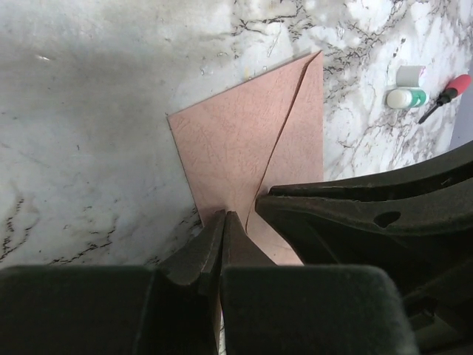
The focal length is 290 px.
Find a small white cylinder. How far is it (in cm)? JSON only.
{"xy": [411, 75], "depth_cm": 27.6}
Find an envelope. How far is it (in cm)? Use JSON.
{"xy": [250, 140], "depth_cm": 15.3}
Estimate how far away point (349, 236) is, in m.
0.12
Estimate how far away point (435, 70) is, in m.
0.38
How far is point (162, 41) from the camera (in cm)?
10.9
